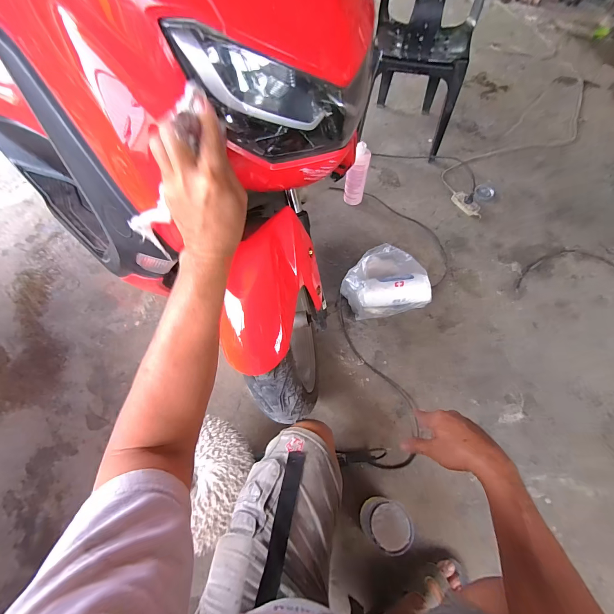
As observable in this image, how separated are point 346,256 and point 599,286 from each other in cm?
89.4

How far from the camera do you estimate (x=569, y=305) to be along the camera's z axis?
1.018 meters

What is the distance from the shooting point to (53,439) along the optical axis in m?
0.848

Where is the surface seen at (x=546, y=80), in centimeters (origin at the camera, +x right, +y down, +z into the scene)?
(133.7, -126.4, 167.4)

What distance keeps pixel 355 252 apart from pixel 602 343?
848 millimetres

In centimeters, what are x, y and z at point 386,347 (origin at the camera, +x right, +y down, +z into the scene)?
(25.5, 13.0, 96.8)

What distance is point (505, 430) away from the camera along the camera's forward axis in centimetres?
85.1

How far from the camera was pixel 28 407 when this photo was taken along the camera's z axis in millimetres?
898

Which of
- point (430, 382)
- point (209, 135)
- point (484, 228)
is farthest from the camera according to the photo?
point (484, 228)

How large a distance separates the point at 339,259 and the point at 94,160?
848mm

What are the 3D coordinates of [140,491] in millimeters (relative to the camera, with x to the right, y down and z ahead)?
(-140, 155, 252)

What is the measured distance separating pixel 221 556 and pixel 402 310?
2.587ft

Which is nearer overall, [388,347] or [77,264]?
[388,347]

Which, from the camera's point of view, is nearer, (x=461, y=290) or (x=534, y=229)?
(x=461, y=290)

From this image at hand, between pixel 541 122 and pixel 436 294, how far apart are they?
125.3 cm

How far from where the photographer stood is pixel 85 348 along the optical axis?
98.9 centimetres

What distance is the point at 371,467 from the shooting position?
81.1 centimetres

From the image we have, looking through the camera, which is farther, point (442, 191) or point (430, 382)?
point (442, 191)

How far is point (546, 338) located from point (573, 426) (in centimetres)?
26.9

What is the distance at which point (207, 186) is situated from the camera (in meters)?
0.301

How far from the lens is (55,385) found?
925mm

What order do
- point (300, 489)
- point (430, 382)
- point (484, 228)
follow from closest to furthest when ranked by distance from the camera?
1. point (300, 489)
2. point (430, 382)
3. point (484, 228)

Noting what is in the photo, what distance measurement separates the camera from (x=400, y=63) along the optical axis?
1108mm
